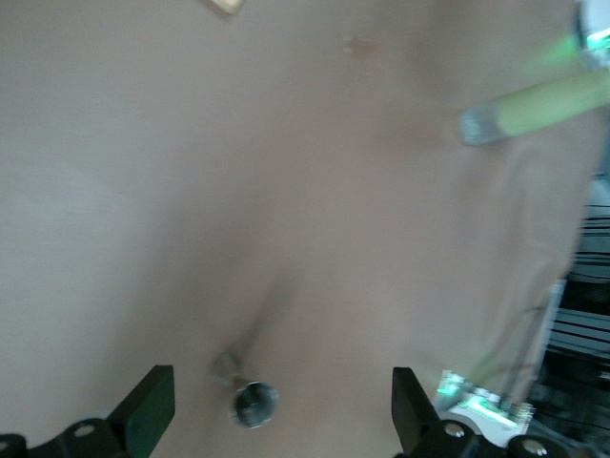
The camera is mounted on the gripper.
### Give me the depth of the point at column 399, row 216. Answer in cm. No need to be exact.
62 cm.

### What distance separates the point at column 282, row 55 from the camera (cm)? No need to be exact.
52 cm.

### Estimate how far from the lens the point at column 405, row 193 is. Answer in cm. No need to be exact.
62 cm.

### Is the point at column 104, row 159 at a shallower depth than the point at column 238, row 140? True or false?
True.

